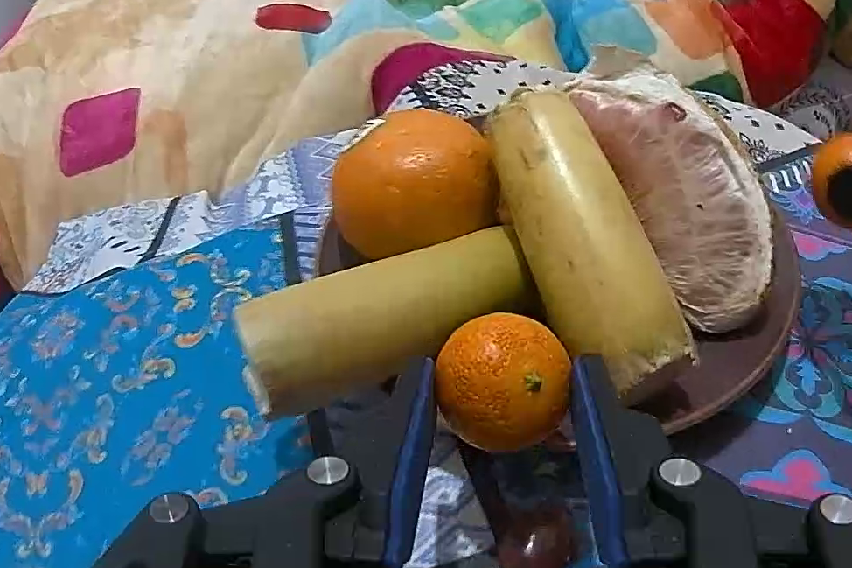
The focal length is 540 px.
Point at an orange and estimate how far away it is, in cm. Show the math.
Position in the image: (502, 381)
Opposite edges: (503, 312), (503, 452)
Size in the image = 452 - 312 = 140 px
Physical size ~ 3.2 cm
Depth = focal length * physical size / size in the image = 540 * 3.2 / 140 = 12.3 cm
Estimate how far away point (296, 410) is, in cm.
12.9
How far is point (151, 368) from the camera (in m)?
0.18
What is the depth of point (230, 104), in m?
0.40
